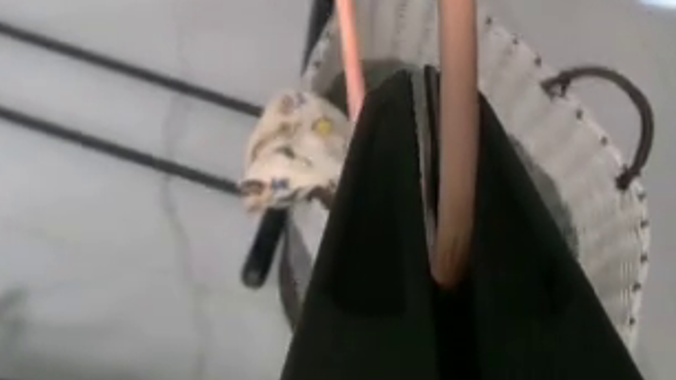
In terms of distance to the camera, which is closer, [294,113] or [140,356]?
[294,113]

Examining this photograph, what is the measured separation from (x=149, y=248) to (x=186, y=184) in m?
0.117

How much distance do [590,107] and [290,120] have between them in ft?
2.897

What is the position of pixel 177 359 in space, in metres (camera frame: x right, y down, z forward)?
(-0.230, 0.241, 1.068)

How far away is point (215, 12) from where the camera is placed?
128.4cm

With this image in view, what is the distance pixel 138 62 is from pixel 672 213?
983 millimetres

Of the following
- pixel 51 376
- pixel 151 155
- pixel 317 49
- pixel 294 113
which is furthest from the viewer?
pixel 151 155

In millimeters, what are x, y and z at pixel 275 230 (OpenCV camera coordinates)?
(-98, 61, 1129)

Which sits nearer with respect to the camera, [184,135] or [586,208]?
[586,208]

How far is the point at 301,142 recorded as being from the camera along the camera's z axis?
0.628 m

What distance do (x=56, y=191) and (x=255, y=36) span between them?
428 millimetres

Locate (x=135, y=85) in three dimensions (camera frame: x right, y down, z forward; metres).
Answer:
(-0.342, -0.179, 1.209)

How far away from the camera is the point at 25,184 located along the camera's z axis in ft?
3.686

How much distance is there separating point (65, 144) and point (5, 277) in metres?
0.221

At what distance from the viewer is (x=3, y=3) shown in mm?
1228

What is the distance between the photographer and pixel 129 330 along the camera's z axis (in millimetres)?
1074

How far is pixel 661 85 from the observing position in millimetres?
1377

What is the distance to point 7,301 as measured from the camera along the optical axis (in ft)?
3.485

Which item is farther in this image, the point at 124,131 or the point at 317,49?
the point at 124,131

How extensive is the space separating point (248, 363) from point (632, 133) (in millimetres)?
810

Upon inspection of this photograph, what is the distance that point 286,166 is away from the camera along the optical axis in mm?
655

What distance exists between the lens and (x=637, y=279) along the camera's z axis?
0.714 m

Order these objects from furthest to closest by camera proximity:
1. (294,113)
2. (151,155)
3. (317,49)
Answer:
(151,155) > (317,49) > (294,113)
